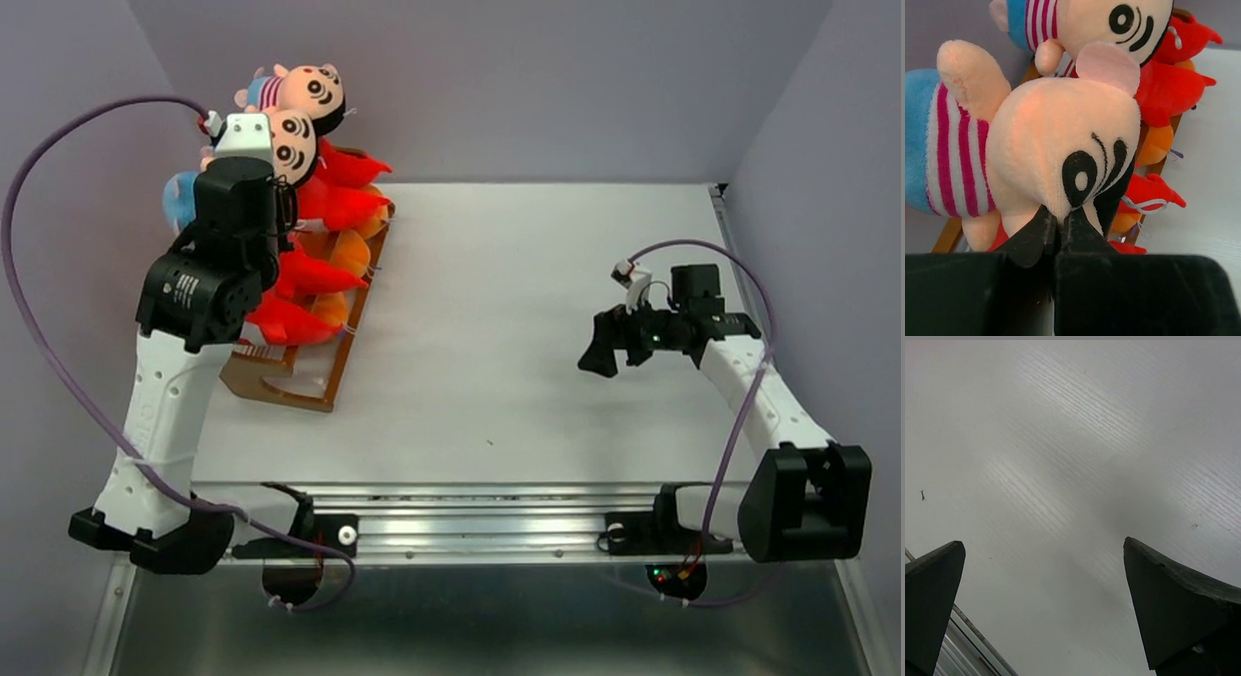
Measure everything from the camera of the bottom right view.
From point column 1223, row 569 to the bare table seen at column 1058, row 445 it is eighteen centimetres.
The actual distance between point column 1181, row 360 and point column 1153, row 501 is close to twelve centimetres.
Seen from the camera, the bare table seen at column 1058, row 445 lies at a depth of twenty-six centimetres.
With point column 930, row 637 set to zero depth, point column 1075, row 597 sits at sixteen centimetres.
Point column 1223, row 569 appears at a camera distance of twenty-three centimetres.
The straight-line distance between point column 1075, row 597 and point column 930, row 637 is eighteen centimetres.
